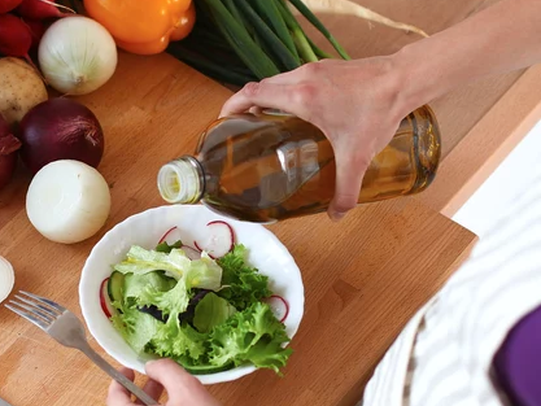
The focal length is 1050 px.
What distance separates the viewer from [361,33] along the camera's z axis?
145 cm

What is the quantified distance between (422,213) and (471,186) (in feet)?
0.38

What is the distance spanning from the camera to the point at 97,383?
41.7 inches

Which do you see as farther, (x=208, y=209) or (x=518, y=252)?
(x=208, y=209)

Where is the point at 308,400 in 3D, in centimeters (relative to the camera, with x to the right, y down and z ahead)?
(4, 20, 107)

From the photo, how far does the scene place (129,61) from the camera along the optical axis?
1.36 metres

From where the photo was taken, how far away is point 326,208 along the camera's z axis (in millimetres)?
1091

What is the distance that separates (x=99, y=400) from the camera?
1045 mm

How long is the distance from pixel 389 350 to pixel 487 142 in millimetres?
441

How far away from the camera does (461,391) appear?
85cm

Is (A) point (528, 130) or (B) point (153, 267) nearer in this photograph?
(B) point (153, 267)

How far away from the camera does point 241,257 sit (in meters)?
1.10

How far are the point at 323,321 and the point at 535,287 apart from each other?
45 cm

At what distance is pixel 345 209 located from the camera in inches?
42.1

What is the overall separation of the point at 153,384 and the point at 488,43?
47cm

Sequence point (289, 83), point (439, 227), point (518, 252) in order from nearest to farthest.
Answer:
point (518, 252) < point (289, 83) < point (439, 227)

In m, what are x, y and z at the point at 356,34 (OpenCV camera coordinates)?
(0.11, -0.23, 1.45)

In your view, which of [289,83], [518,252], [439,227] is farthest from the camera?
[439,227]

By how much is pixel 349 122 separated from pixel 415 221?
24 centimetres

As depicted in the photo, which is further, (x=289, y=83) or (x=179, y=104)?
(x=179, y=104)

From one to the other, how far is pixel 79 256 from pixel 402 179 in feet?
1.21

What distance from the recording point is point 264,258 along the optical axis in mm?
1127

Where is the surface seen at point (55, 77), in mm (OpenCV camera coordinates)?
(-263, -153, 1274)
